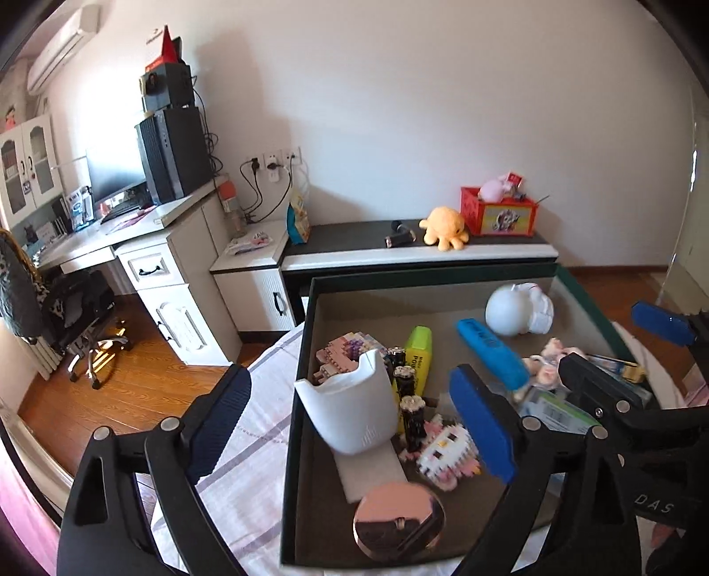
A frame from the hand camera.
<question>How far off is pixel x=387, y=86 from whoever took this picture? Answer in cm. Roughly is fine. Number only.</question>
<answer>90</answer>
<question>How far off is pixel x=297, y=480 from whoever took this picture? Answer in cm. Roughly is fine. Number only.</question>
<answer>12</answer>
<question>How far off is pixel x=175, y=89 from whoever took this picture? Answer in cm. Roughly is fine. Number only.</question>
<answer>68</answer>
